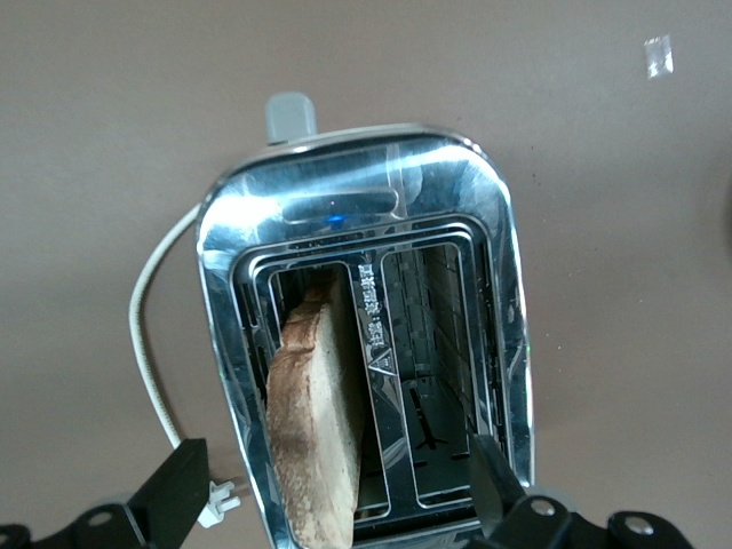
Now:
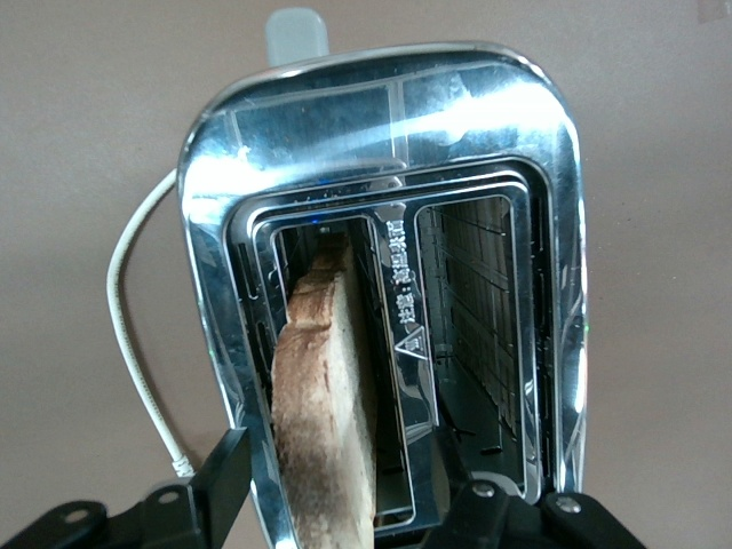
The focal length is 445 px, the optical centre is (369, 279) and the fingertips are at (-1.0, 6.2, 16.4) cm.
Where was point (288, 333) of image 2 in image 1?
[281, 354]
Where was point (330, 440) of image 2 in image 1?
[311, 437]
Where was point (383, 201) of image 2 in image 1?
[356, 249]
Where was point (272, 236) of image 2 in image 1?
[269, 277]
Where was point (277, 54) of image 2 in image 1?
[274, 129]
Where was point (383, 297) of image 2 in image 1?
[358, 325]
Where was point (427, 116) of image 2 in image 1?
[387, 184]
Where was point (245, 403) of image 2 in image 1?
[247, 412]
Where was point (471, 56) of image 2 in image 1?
[421, 137]
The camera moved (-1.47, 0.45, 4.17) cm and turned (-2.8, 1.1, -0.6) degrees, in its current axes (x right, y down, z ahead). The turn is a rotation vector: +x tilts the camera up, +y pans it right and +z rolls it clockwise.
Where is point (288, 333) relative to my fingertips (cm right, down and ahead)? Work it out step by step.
Match in image 1: (281, 354)
Lens distortion: small
With the camera's turn undone = (281, 354) rotated by (2.8, -1.1, 0.6) degrees = (272, 331)
Parallax in x = 272 - 288 = -16 px
Pixels from centre = 272 - 369 = -97 px
Depth = (focal length · move right - pixels from centre · move ahead) / parallax = (445 · (-1.47) - (-97) · 4.17) / (-16) = (-654.15 - (-404.49)) / (-16) = -249.66 / (-16) = 15.6 cm
Right of the camera = (x - centre x) · depth / focal length = (288 - 369) · 15.6 / 445 = -2.8 cm
Down from the camera = (y - centre y) · depth / focal length = (333 - 279) · 15.6 / 445 = 1.9 cm
From the fingertips = (right, down, depth) - fingertips = (-2.8, 1.9, 15.6) - (-1.0, 6.2, 16.4) = (-1.8, -4.3, -0.8) cm
If I closed now, would that point be between the fingertips? no
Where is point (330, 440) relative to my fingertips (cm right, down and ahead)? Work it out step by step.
Match in image 1: (311, 437)
Lens distortion: small
With the camera's turn undone = (311, 437) rotated by (2.8, -1.1, 0.6) degrees = (302, 413)
Parallax in x = 302 - 330 = -28 px
Pixels from centre = 302 - 369 = -67 px
Depth = (focal length · move right - pixels from centre · move ahead) / parallax = (445 · (-1.47) - (-67) · 4.17) / (-28) = (-654.15 - (-279.39)) / (-28) = -374.76 / (-28) = 13.4 cm
Right of the camera = (x - centre x) · depth / focal length = (330 - 369) · 13.4 / 445 = -1.2 cm
Down from the camera = (y - centre y) · depth / focal length = (440 - 279) · 13.4 / 445 = 4.8 cm
From the fingertips = (right, down, depth) - fingertips = (-1.2, 4.8, 13.4) - (-1.0, 6.2, 16.4) = (-0.2, -1.4, -3.0) cm
If I closed now, would that point be between the fingertips? maybe
